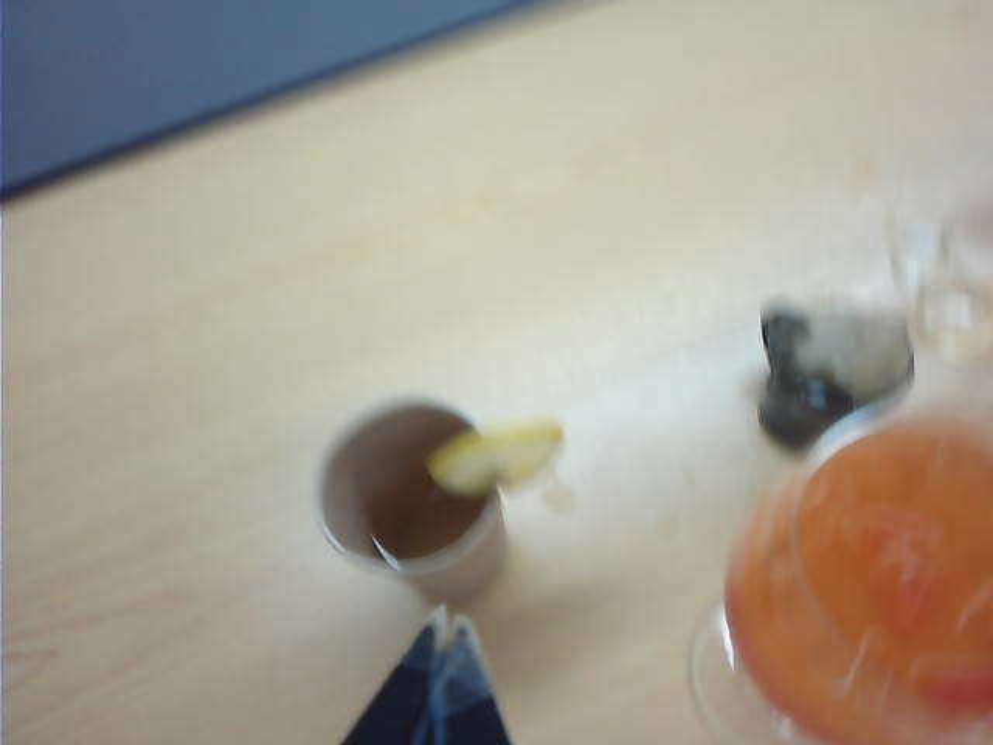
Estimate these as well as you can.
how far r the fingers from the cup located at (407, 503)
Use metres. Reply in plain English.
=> The cup located at (407, 503) is located 0.257m from the end effector's fingertips.
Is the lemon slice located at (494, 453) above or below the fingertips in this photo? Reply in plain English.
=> In the photo, the lemon slice located at (494, 453) is above the fingertips.
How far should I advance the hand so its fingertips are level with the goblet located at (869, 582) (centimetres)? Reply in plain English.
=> The approach-axis offset between the TCP and the goblet located at (869, 582) is 4.3cm.
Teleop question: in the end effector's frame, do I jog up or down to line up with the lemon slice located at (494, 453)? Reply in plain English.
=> To aim directly at the lemon slice located at (494, 453), the end effector must shift, in its own frame, down.
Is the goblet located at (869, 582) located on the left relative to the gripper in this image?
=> No
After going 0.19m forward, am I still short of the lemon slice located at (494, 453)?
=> No
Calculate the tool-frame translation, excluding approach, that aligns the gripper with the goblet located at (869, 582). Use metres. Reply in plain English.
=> To center the goblet located at (869, 582) on the tool axis, the gripper moves 0.083m right and 0.029m down.
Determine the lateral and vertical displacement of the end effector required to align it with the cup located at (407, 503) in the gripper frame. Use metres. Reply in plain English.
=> The alignment correction needed for the cup located at (407, 503) in gripper coordinates is 0.043m left and 0.145m down.
